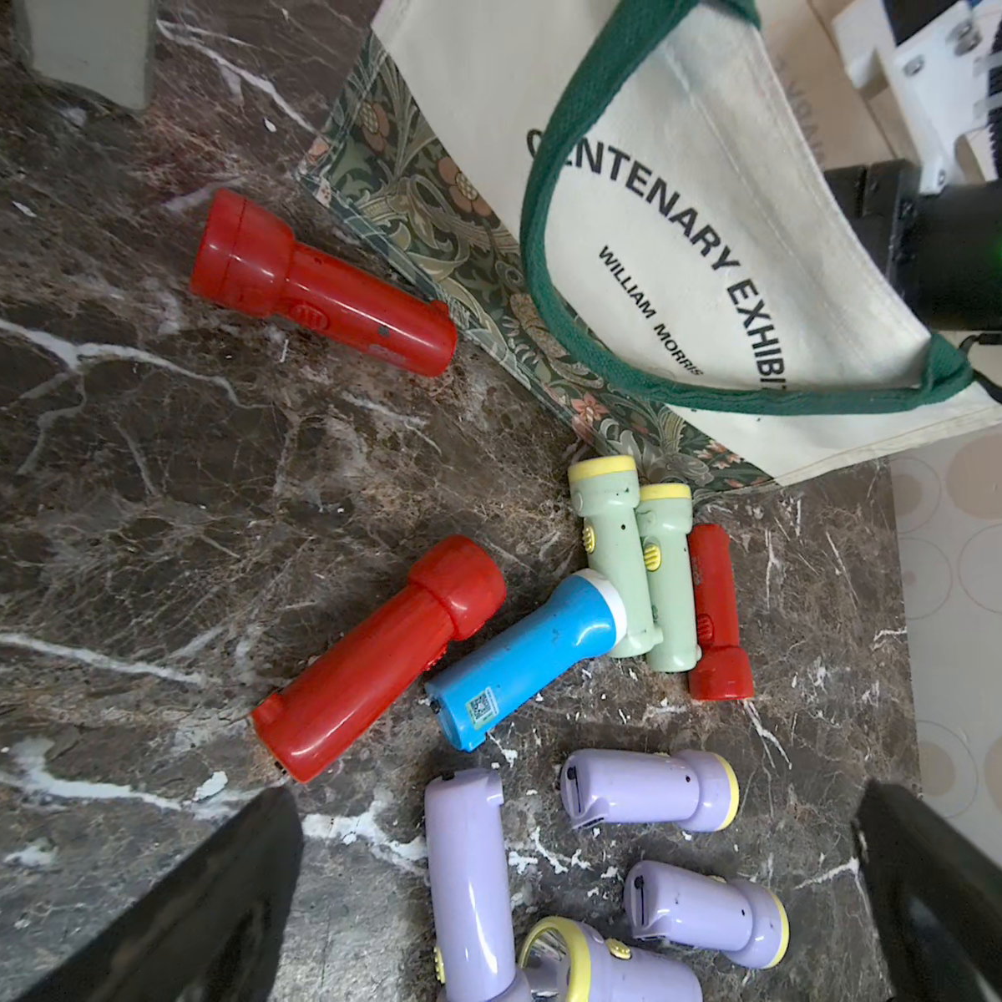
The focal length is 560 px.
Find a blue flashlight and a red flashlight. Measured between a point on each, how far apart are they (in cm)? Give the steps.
Blue flashlight: pixel (576, 628), depth: about 31.7 cm
Red flashlight: pixel (309, 721), depth: about 23.0 cm
Offset across the image: about 11.1 cm
Depth offset = 31.7 - 23.0 = 8.7 cm
Straight-line distance = sqrt(offset across the image^2 + depth offset^2) = sqrt(11.1^2 + 8.7^2) = 14.1 cm
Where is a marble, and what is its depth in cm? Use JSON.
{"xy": [108, 488], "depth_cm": 23.0}
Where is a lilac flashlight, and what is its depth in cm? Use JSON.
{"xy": [620, 787], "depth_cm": 32.2}
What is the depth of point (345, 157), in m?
0.31
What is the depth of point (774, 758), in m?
0.47
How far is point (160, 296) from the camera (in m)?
0.25
